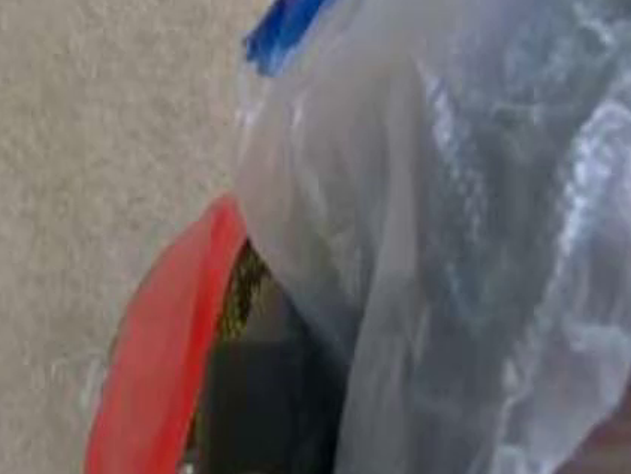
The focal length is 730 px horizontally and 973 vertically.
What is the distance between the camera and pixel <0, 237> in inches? 15.1
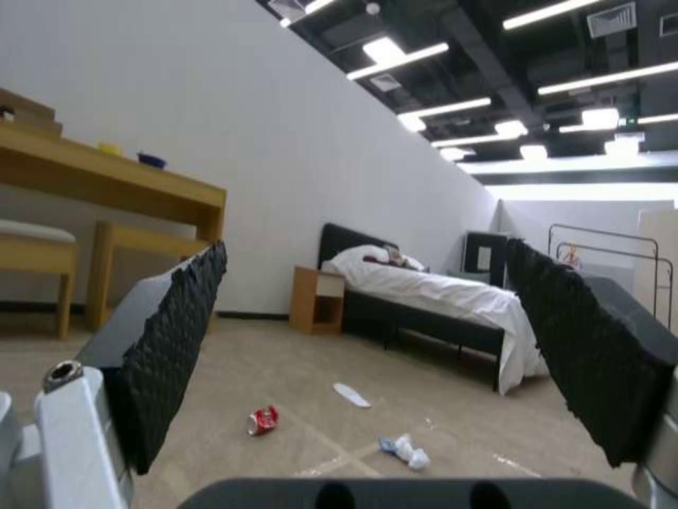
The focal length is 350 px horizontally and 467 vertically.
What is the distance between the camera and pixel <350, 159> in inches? 150.9
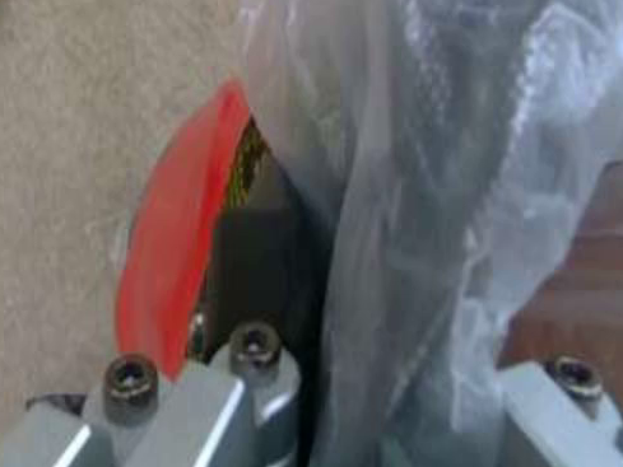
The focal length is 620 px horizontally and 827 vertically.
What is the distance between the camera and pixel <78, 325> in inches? 14.9
